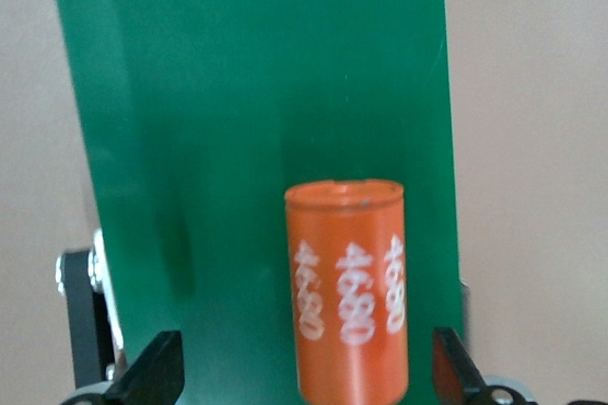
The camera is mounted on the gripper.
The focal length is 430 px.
[request] Sideways adjustment for the orange cylinder located at (348, 298)?
[reply] Right by 0.6 inches
[request] depth from camera for the orange cylinder located at (348, 298)
[reply] 5.6 inches
